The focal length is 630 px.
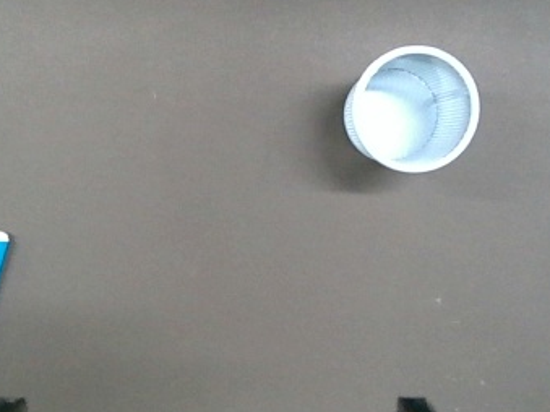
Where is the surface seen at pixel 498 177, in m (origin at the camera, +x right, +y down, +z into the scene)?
(0.194, -0.025, 0.556)

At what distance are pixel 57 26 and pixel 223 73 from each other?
150mm

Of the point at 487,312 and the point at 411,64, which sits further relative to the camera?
the point at 487,312

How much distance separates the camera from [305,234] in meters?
0.556

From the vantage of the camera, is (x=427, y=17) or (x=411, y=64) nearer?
(x=411, y=64)

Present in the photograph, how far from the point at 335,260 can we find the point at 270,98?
0.502 ft

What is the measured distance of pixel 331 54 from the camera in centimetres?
54.2

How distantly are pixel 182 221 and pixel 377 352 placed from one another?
0.209 m

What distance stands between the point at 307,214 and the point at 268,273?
2.45 inches

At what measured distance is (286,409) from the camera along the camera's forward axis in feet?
1.873

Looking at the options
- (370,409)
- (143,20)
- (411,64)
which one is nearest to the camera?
(411,64)

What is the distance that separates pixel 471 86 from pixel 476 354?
0.824 ft

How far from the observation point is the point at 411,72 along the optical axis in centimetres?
51.6

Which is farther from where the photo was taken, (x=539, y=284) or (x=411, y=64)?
(x=539, y=284)

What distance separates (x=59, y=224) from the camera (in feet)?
1.802

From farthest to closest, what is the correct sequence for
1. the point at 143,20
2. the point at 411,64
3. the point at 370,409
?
the point at 370,409 > the point at 143,20 > the point at 411,64

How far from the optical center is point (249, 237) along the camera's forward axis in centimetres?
55.5

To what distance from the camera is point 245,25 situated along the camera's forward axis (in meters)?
0.537

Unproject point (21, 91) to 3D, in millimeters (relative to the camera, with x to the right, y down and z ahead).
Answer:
(-222, -100, 537)

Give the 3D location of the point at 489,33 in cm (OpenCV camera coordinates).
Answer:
(18.3, -14.8, 54.4)

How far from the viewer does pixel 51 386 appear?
563mm

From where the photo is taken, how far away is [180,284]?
1.828ft

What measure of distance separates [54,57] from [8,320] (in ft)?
0.785
